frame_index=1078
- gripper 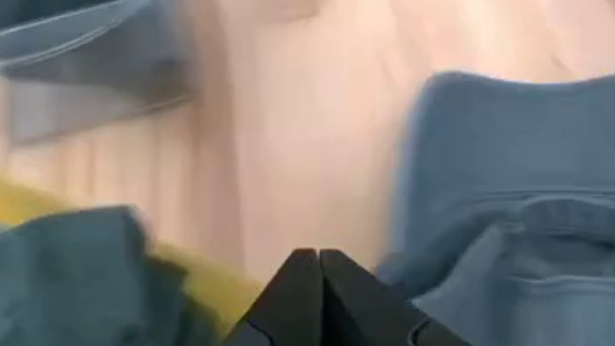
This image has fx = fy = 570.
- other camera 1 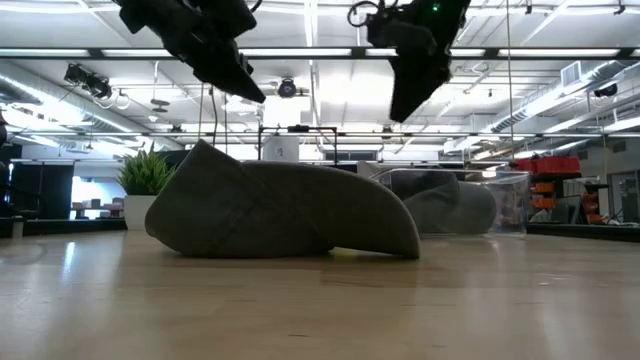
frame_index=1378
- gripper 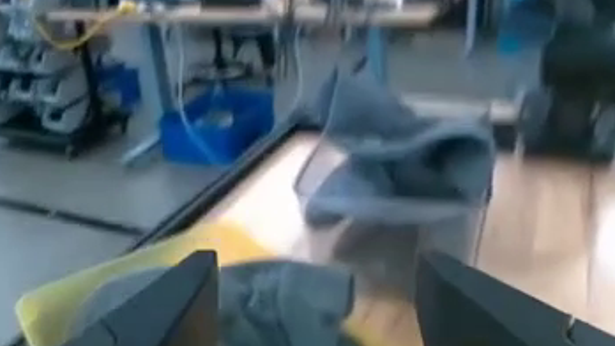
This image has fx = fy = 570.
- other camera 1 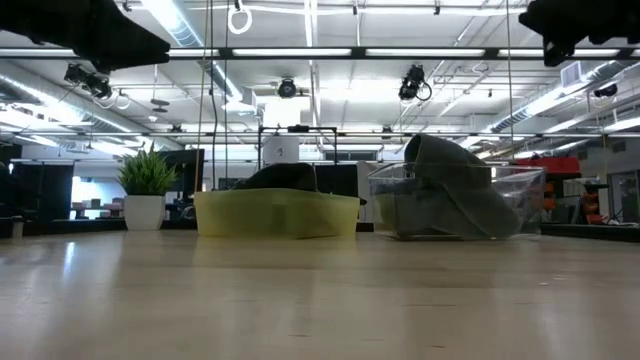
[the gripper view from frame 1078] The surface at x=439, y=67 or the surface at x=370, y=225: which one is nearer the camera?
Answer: The surface at x=370, y=225
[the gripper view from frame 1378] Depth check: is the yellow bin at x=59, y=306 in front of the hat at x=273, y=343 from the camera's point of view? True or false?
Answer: False
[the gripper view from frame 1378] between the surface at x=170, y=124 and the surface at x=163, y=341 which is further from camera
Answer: The surface at x=170, y=124
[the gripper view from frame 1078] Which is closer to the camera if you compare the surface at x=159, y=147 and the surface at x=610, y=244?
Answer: The surface at x=610, y=244
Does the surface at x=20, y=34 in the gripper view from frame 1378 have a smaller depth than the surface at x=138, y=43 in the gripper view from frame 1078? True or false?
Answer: False
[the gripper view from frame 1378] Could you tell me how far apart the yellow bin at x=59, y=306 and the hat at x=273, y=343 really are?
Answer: 8 in
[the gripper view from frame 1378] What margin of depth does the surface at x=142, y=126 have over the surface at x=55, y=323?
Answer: 123 in
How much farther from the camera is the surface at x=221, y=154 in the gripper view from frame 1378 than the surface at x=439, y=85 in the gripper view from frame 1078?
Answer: 103 in
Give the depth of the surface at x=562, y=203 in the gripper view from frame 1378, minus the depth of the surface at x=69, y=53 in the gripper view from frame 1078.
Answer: 14 in
